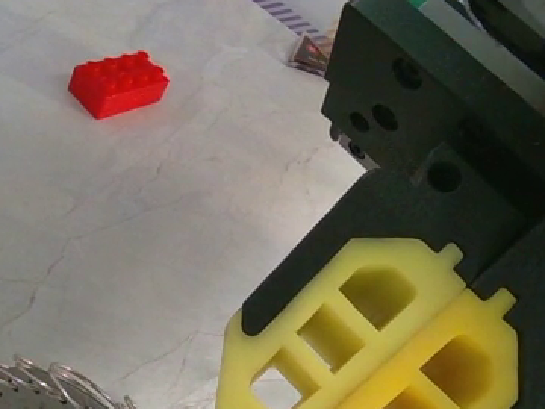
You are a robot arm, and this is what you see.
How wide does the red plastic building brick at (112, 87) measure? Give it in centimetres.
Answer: 3.4 cm.
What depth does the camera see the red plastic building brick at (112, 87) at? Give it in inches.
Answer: 15.1 in.
